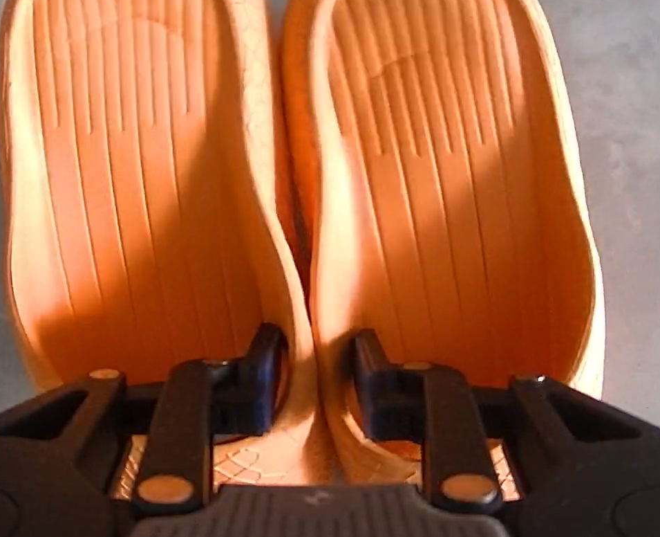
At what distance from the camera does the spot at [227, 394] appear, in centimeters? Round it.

10 cm

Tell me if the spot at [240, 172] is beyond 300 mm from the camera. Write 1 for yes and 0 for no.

0

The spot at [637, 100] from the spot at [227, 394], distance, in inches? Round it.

8 in

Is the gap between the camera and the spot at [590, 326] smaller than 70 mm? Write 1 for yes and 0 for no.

0

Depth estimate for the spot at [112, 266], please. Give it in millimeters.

138 mm

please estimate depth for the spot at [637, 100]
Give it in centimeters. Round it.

19 cm

